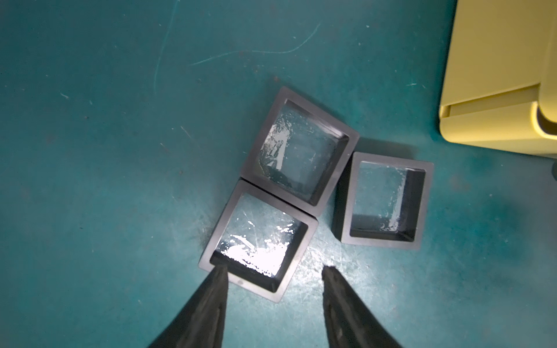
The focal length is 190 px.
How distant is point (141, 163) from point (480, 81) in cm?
25.5

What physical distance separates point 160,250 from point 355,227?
160 mm

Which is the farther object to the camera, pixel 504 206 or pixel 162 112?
pixel 504 206

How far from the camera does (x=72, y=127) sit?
0.14 m

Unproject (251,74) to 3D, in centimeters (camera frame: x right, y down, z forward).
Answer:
(-1.9, -6.9, 15.2)

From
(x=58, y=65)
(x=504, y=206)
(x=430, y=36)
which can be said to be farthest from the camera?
(x=504, y=206)

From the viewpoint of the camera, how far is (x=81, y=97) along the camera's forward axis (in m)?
0.14

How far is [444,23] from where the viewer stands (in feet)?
0.54

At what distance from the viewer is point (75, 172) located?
0.15m

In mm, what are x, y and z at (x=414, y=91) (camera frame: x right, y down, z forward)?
(118, -62, 166)

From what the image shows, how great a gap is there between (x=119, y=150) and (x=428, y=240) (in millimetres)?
272

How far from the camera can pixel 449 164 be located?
17.5cm

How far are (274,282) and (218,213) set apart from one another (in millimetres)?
70

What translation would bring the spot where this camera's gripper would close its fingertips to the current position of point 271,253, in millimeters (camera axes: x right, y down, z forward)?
(-4, 16, 70)

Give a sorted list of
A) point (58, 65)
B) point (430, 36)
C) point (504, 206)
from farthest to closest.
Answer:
point (504, 206) → point (430, 36) → point (58, 65)

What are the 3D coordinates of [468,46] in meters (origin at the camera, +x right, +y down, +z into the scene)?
(0.148, -0.088, 0.149)

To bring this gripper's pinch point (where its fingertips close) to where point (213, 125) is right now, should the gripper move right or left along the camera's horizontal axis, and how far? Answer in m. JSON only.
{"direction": "left", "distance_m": 0.049}

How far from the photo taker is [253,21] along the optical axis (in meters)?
0.15

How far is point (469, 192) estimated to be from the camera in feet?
0.59

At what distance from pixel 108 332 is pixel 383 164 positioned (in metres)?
0.26

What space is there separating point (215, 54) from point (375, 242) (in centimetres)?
18.6

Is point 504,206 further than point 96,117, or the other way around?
point 504,206

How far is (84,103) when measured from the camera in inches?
5.60

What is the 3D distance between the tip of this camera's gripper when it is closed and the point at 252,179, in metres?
0.07

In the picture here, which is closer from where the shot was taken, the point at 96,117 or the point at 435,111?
the point at 96,117

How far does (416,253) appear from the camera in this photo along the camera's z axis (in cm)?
18.0

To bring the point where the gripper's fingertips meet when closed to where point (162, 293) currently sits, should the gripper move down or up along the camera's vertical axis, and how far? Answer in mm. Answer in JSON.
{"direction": "down", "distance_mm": 45}
